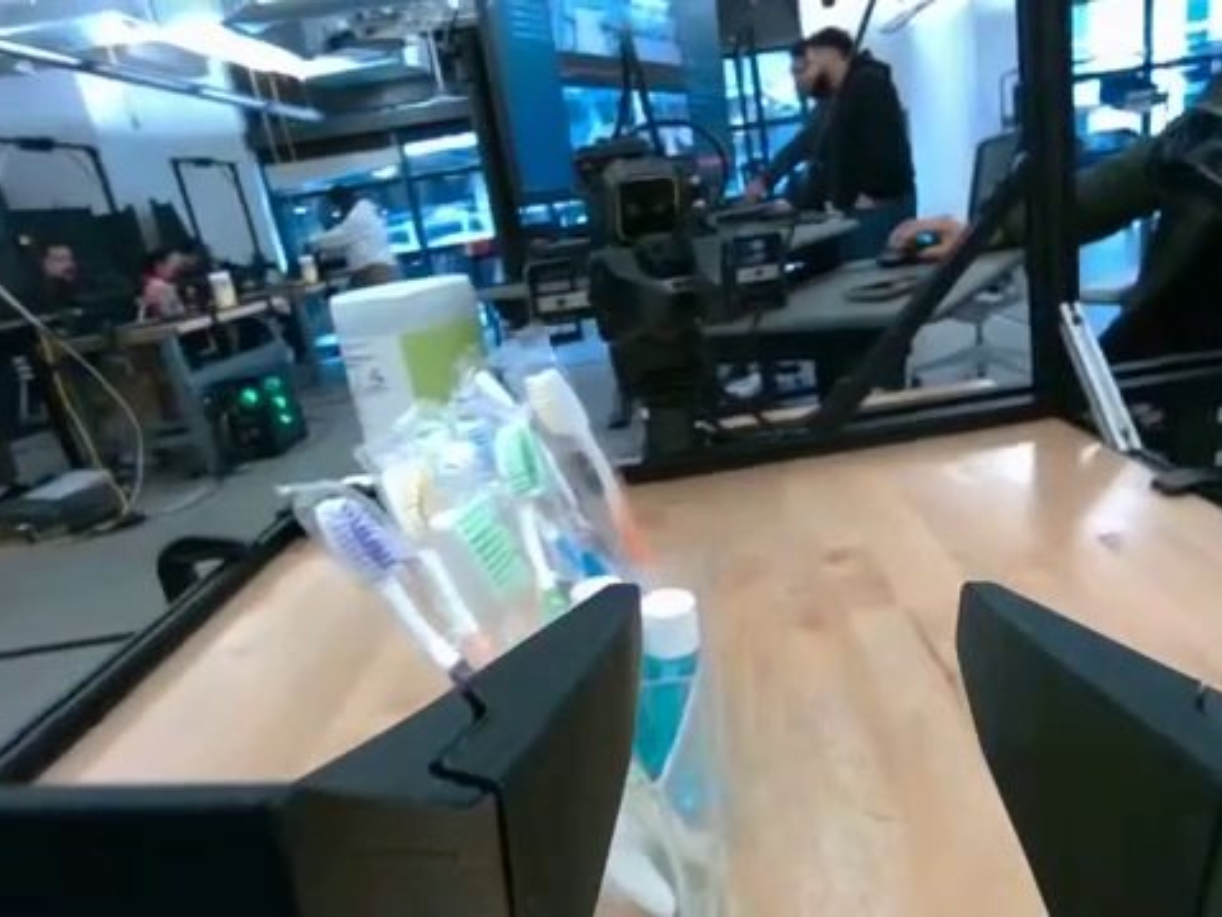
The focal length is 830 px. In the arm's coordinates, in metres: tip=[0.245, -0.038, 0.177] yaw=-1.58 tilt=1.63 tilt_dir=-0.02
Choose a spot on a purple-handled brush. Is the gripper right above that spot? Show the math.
Purple-handled brush: pixel (370, 548)
Spot straight below the gripper: below the picture
Gap right in the picture ≈ -0.122 m
Gap up in the picture ≈ 0.132 m
Picture right, in the arm's axes = (cos(yaw), sin(yaw)) = (cos(-1.58), sin(-1.58)) = (-0.009, -1.000)
Picture up, in the arm's axes = (-sin(yaw), cos(yaw)) = (1.000, -0.009)
Move = gap right × picture right + gap up × picture up = -0.122 × (-0.009, -1.000) + 0.132 × (1.000, -0.009) = (0.133, 0.121) m
New position = tip + move = (0.245, -0.038) + (0.133, 0.121) = (0.378, 0.083) m
Distance to move = √(0.133² + 0.121²) = 0.180 m
Lined up (within 0.02 m)? 0.180 ≥ 0.02, so no
